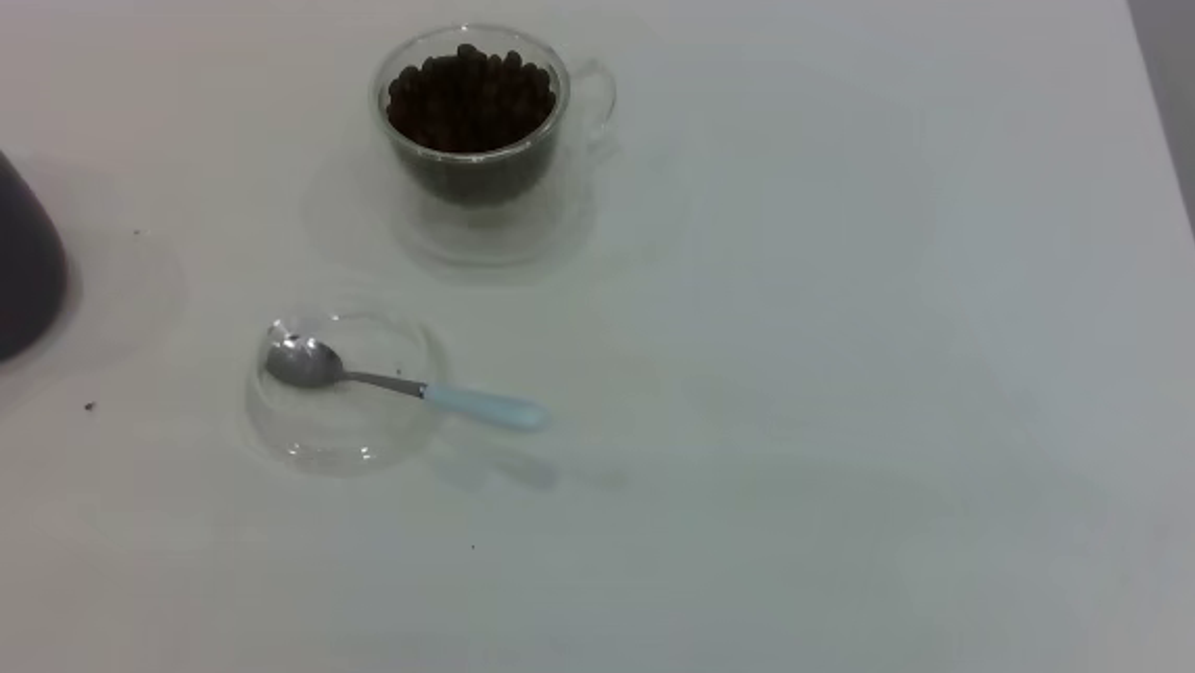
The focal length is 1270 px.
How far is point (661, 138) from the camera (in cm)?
65.4
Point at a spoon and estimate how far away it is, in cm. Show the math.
Pixel: (299, 362)
Opposite edges: (269, 353), (546, 423)
Size in pixels = √((546 - 269)² + (423 - 353)²) = 286 px
Real size ≈ 12.8 cm
Depth = focal length × real size / size in pixels = 1270 × 12.8 / 286 = 56.8 cm
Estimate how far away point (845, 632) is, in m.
0.51
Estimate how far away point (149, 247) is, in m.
0.61
